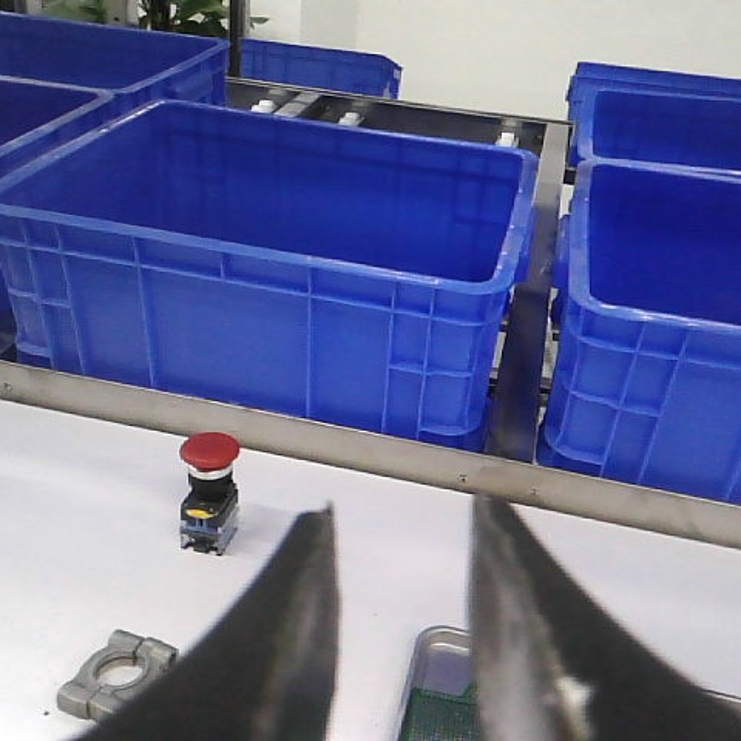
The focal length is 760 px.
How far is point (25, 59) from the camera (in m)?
1.17
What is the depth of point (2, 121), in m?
0.89
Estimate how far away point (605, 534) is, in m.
0.58
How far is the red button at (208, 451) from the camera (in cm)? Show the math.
Physical span ≈ 3.8 cm
Endpoints: (179, 451), (240, 451)
Apparent span = 240 - 179 = 61 px
Depth = focal length × physical span / apparent span = 760 × 3.8 / 61 = 47.3 cm
